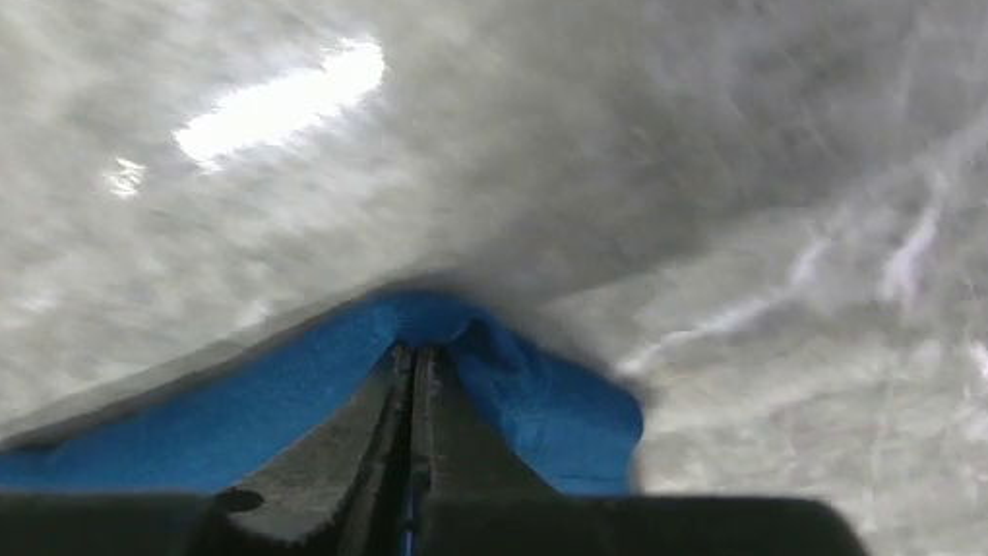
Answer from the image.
Compared with the fingertips, the navy cloth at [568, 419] sits off to the side by 3.2 centimeters right.
Relative to the camera, the navy cloth sits at a depth of 16.0 centimeters.
